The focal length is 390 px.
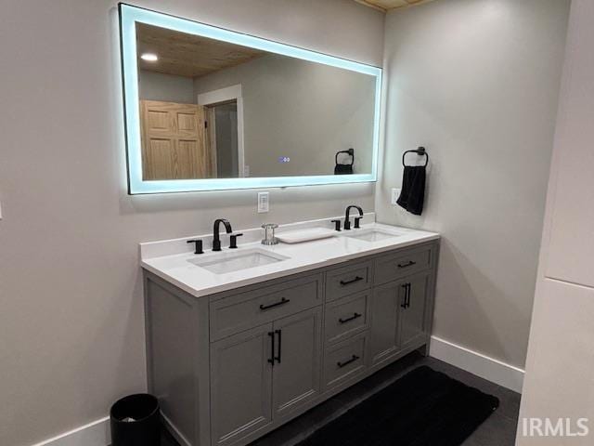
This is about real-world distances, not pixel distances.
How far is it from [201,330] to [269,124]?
1.31m

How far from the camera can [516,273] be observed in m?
2.36

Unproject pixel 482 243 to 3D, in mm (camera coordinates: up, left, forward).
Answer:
(-133, -1180, 2492)

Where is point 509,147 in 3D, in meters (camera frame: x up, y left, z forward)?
(0.45, -1.26, 2.32)

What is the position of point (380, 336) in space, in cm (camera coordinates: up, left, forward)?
(-69, -51, 239)

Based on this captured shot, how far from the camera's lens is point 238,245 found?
2211 millimetres

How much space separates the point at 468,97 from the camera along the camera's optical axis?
96.8 inches

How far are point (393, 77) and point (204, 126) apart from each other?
60.3 inches

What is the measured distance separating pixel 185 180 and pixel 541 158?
77.4 inches

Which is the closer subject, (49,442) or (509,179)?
(49,442)

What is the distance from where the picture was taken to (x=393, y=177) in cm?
291

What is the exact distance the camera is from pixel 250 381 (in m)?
1.75

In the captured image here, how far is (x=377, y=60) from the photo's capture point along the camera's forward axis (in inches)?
113

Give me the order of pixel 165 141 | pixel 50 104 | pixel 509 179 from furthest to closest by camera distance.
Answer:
pixel 509 179 → pixel 165 141 → pixel 50 104

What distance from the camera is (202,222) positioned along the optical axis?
82.7 inches

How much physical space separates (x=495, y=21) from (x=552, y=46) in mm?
370

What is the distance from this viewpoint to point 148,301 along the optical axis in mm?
1923

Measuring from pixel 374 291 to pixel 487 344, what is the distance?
0.91 meters

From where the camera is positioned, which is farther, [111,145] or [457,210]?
[457,210]

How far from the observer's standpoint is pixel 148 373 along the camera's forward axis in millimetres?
1991

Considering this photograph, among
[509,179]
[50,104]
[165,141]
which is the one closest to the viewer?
[50,104]

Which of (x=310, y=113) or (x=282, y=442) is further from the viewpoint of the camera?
(x=310, y=113)

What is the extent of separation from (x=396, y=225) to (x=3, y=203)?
2356mm
